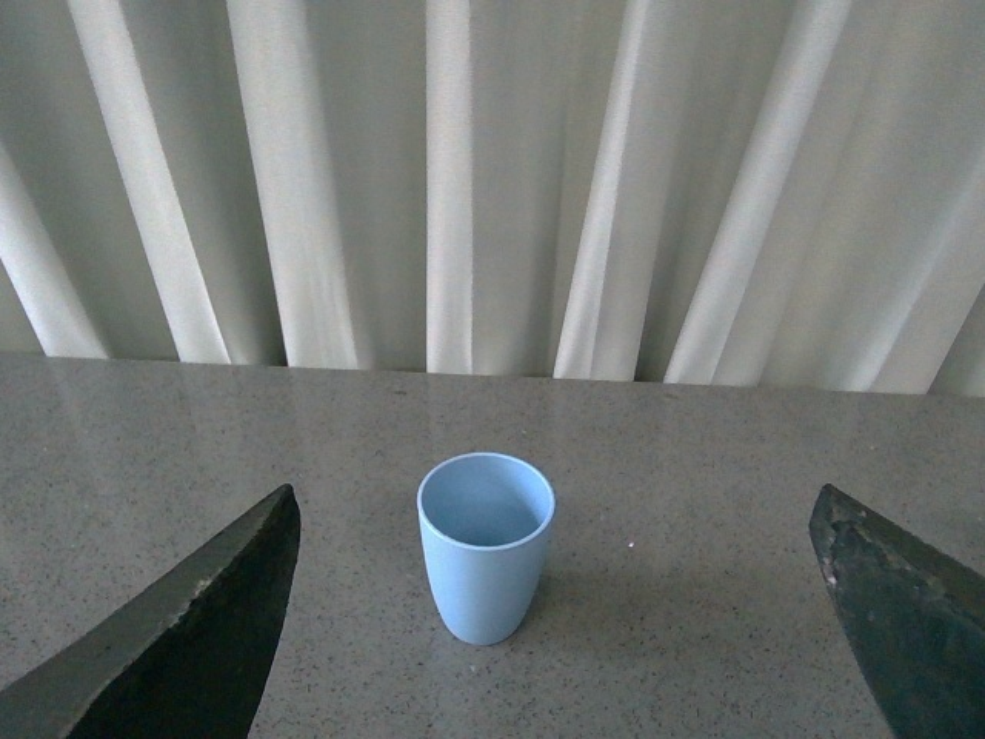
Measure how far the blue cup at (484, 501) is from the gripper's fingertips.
30.1cm from the fingertips.

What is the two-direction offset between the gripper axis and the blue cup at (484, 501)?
Shift 1.3cm left and 19.8cm down.

